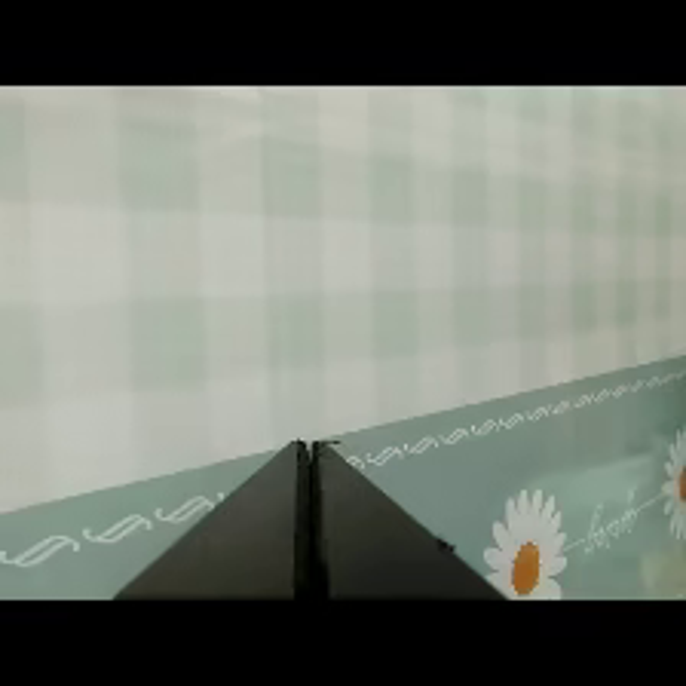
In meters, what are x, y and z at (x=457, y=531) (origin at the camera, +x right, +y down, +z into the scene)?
(0.090, 0.116, 0.480)

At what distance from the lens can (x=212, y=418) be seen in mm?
346

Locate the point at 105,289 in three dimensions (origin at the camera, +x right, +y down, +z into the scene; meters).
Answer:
(-0.089, -0.027, 0.306)

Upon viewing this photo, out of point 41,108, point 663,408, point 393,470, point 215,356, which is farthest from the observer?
point 663,408

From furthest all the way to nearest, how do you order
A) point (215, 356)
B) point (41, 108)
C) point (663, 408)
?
point (663, 408)
point (215, 356)
point (41, 108)

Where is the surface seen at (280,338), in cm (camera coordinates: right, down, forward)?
(-2.0, -0.8, 37.2)

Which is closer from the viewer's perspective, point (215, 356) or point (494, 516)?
point (215, 356)

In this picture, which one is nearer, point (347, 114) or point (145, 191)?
point (145, 191)

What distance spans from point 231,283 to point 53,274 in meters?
0.09

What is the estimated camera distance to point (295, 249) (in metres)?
0.38

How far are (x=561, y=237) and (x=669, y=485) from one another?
0.30m

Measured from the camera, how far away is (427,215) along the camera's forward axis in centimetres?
44.7

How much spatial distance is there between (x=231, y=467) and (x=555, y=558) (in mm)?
327

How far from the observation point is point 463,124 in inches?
18.38

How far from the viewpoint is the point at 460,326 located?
0.47 meters

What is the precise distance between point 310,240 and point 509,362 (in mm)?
200

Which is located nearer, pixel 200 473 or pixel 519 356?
pixel 200 473

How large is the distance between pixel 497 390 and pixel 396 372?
10.7cm

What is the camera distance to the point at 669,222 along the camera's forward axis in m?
0.68

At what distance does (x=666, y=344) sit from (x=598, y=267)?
14.7 cm

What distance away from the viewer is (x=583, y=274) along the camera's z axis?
578 millimetres

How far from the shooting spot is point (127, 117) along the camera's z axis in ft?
1.02

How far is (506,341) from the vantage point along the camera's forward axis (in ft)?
1.68
